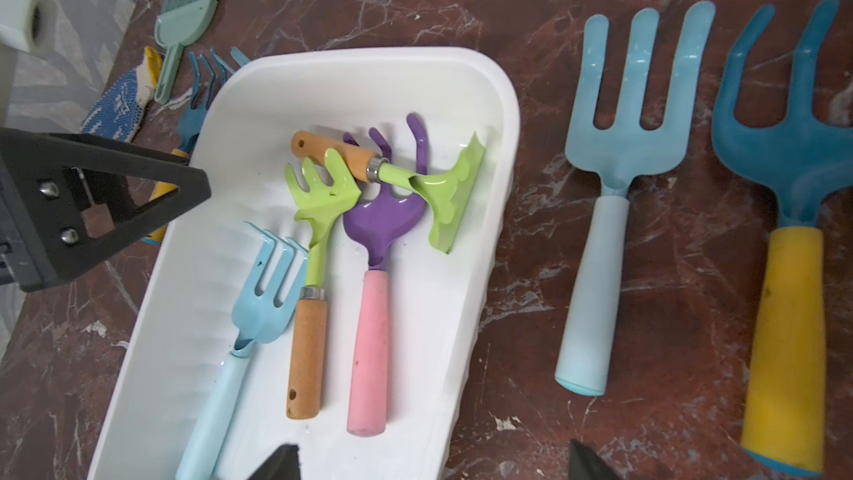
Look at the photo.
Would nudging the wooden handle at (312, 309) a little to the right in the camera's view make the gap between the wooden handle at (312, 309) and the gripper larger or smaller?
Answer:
smaller
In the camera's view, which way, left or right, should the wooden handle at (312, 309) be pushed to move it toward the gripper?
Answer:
right
